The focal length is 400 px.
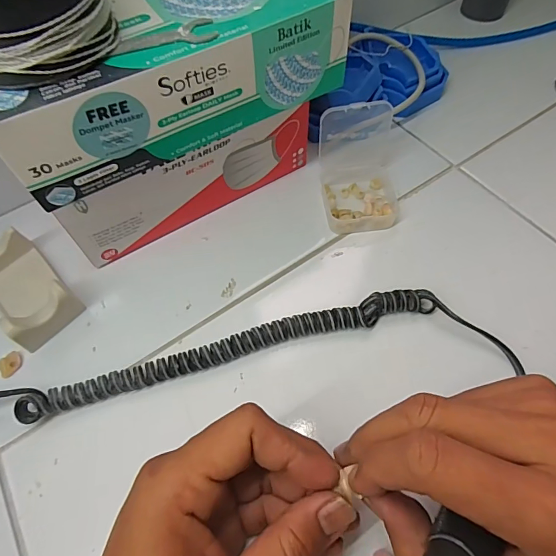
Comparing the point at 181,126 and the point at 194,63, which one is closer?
the point at 194,63

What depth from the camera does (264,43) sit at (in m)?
0.217

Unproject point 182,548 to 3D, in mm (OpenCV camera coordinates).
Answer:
(-38, 108, 166)

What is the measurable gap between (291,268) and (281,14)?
16.9 centimetres

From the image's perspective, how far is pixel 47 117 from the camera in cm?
18.8

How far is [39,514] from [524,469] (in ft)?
0.822

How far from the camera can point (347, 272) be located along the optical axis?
31.0 cm

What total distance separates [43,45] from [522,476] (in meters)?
0.263

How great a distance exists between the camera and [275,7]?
22.3cm

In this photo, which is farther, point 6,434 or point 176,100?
point 6,434

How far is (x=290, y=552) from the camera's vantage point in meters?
0.174

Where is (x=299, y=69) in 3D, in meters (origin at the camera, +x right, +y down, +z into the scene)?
(0.013, -0.130, 0.244)

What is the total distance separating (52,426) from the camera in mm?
260

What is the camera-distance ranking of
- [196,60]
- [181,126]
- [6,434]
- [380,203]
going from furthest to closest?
[380,203]
[6,434]
[181,126]
[196,60]

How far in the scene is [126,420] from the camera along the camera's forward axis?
0.852ft

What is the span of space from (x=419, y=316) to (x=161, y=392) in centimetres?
18.4

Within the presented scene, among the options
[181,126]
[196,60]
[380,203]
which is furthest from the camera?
[380,203]

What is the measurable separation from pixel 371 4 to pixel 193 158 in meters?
0.365

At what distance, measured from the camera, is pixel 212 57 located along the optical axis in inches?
8.18

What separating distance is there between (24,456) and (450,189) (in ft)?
1.200

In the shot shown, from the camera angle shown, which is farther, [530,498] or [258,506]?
[258,506]

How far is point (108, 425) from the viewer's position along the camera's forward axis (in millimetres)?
258

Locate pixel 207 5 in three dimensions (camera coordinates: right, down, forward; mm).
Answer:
(-42, -163, 230)
